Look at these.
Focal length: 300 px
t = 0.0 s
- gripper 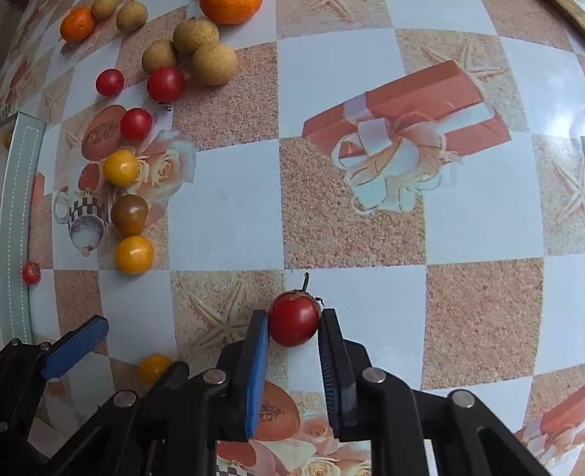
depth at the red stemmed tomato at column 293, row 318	11.0 cm
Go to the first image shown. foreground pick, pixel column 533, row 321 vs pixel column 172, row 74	Pixel column 533, row 321
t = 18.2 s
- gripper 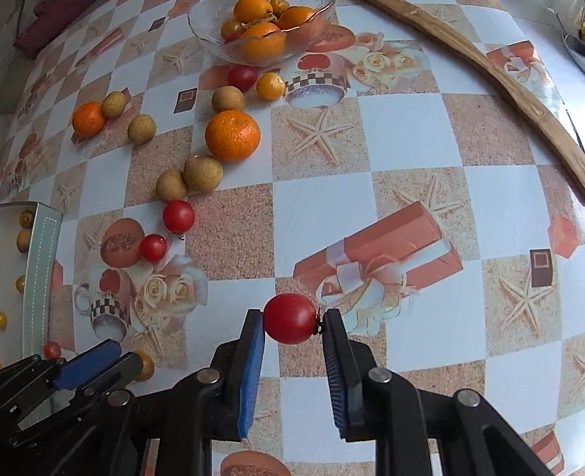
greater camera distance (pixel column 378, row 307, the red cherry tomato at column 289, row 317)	Pixel column 378, row 307
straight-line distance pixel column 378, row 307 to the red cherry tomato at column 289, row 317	7.5 cm
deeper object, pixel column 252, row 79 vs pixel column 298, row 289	Pixel column 252, row 79
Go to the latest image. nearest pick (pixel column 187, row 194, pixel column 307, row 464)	Pixel column 307, row 464
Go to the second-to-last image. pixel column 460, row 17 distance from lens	11.7 cm
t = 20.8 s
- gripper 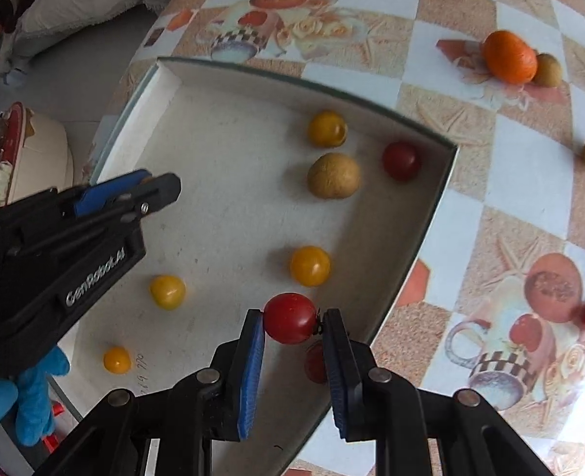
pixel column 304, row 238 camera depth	16.5 cm
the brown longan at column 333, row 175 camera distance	14.2 cm
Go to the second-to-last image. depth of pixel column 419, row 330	16.0 cm
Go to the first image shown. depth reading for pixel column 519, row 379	10.7 cm
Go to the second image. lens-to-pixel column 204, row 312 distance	18.9 cm
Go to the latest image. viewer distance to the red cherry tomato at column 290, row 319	12.1 cm
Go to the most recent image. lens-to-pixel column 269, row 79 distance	15.2 cm
